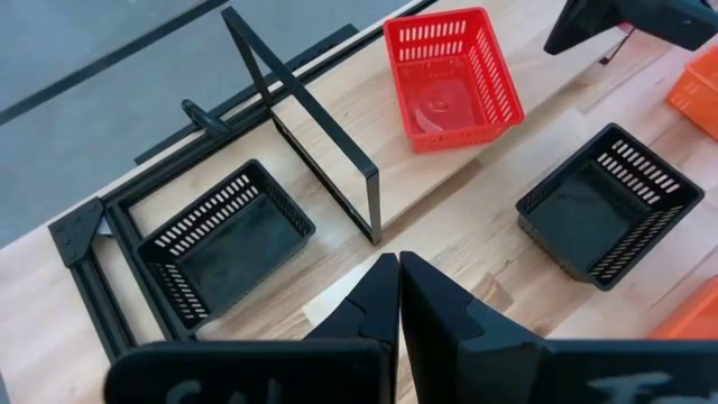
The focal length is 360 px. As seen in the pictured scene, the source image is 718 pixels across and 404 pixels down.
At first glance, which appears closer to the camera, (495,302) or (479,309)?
(479,309)

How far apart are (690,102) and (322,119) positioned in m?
0.465

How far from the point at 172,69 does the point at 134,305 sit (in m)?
1.534

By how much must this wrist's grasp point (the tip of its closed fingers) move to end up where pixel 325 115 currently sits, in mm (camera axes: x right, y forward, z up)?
(-36, 152, 84)

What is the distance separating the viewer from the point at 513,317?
0.377 metres

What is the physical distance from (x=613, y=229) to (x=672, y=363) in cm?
44.8

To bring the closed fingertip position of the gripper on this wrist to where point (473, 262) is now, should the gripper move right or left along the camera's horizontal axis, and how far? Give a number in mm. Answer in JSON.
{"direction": "right", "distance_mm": 113}

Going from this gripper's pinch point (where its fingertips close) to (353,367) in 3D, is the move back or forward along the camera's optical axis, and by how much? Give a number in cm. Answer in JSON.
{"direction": "back", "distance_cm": 7.4}

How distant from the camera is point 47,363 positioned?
0.377 metres

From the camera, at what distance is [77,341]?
38.3 cm

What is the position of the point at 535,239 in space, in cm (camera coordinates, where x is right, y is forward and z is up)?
(19.4, 40.4, -3.8)

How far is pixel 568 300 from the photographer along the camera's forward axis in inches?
14.97

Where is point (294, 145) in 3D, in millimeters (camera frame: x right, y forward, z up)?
(-84, 448, 74)

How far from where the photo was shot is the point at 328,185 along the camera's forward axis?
43.3 centimetres

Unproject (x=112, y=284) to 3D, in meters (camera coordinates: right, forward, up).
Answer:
(-0.281, 0.405, -0.089)

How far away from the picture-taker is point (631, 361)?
0.035 m

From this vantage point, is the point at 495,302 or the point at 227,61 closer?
the point at 495,302

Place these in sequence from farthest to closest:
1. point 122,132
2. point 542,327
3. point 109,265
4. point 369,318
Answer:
1. point 122,132
2. point 109,265
3. point 542,327
4. point 369,318

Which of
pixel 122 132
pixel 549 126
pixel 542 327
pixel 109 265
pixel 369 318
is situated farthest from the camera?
pixel 122 132

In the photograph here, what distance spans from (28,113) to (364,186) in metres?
1.912

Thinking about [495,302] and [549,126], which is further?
[549,126]

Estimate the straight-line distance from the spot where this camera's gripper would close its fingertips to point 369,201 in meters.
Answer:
0.180

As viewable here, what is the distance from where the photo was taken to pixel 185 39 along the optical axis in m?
1.673

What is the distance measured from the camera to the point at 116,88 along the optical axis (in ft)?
5.220

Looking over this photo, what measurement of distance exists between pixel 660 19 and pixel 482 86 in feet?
0.630

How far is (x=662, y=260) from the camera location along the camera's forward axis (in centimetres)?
39.0

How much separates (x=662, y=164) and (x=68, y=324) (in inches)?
25.84
